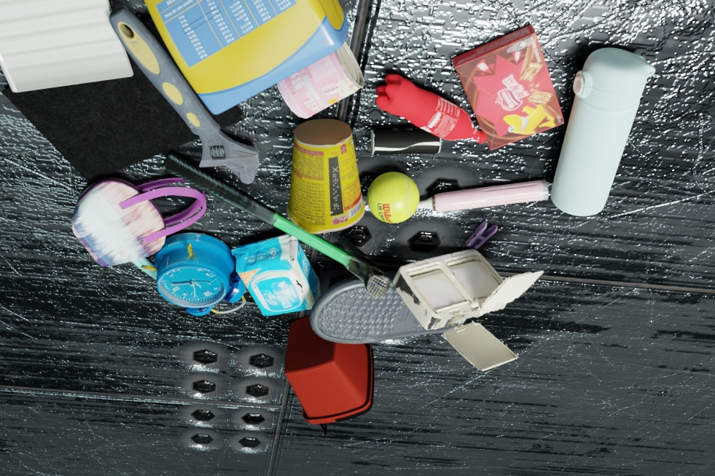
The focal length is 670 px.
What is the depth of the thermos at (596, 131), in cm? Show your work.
Opposite edges: (626, 50), (565, 213)
Real span across the line of sight ≈ 20.1 cm
Span in the image = √((626 - 565)² + (213 - 50)²) = 174 px
Depth = focal length × real span / span in the image = 670 × 20.1 / 174 = 77.4 cm
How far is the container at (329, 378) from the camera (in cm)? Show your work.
Opposite edges: (309, 317), (309, 423)
Real span across the line of sight ≈ 17.1 cm
Span in the image = 423 - 317 = 106 px
Depth = focal length × real span / span in the image = 670 × 17.1 / 106 = 108.1 cm
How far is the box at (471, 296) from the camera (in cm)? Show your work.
Opposite edges: (393, 286), (543, 272)
Real span across the line of sight ≈ 19.6 cm
Span in the image = √((543 - 393)² + (286 - 272)²) = 151 px
Depth = focal length × real span / span in the image = 670 × 19.6 / 151 = 87.0 cm
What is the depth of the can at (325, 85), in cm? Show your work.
Opposite edges: (287, 105), (358, 62)
Real span across the line of sight ≈ 9.0 cm
Span in the image = √((358 - 287)² + (105 - 62)²) = 83 px
Depth = focal length × real span / span in the image = 670 × 9.0 / 83 = 72.7 cm
